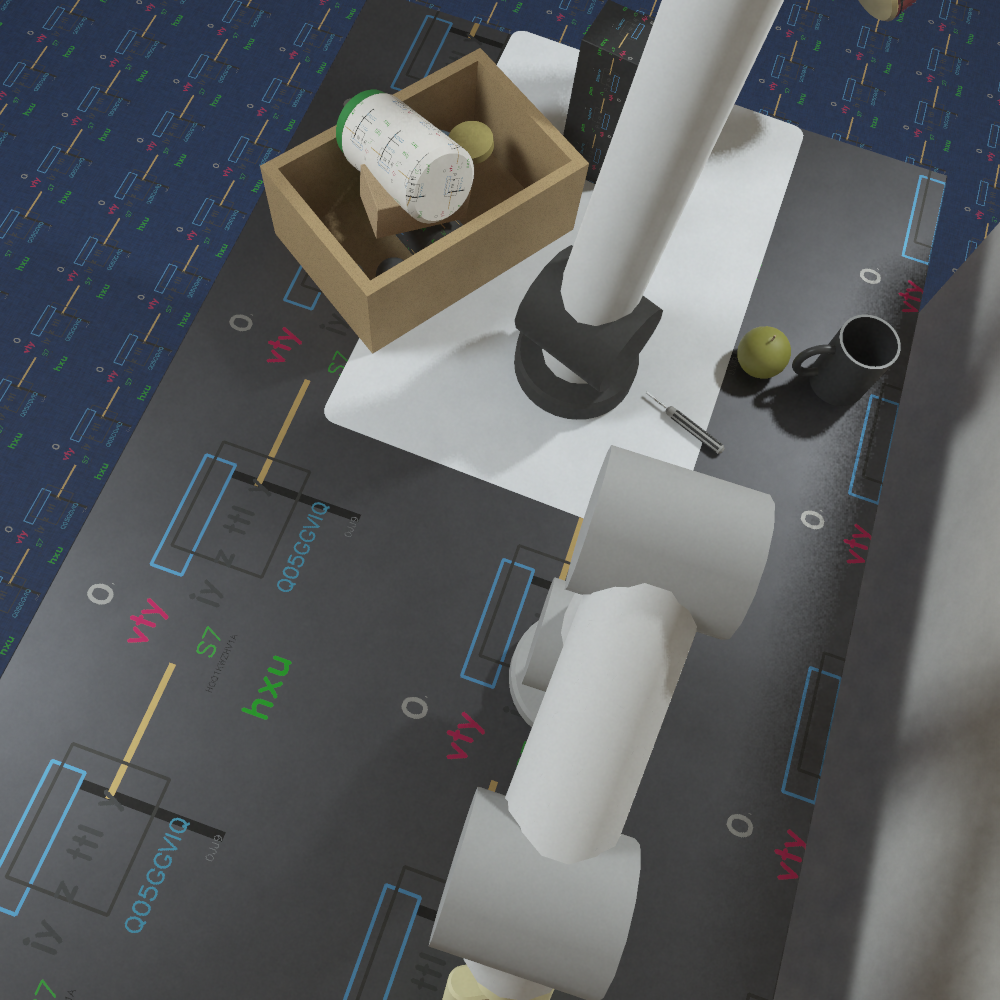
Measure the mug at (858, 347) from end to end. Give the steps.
True span: about 10.6 cm
Opposite edges: (814, 390), (885, 322)
Span in the image = sqrt((885 - 814)^2 + (390 - 322)^2) = 98 px
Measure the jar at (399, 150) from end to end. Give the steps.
True span: about 16.6 cm
Opposite edges: (345, 105), (462, 202)
Span in the image = sqrt((462 - 345)^2 + (202 - 105)^2) = 152 px
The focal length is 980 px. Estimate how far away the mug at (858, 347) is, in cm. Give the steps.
Distance from the camera = focal length * true span / span in the image = 980 * 10.6 / 98 = 106.0 cm
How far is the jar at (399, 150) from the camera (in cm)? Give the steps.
Distance from the camera = focal length * true span / span in the image = 980 * 16.6 / 152 = 107.0 cm
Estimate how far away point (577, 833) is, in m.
0.59
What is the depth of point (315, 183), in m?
1.12
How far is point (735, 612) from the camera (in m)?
0.60
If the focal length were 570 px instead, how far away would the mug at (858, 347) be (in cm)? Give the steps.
Distance from the camera = focal length * true span / span in the image = 570 * 10.6 / 98 = 61.7 cm
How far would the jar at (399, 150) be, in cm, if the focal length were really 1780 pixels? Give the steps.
Distance from the camera = focal length * true span / span in the image = 1780 * 16.6 / 152 = 194.4 cm
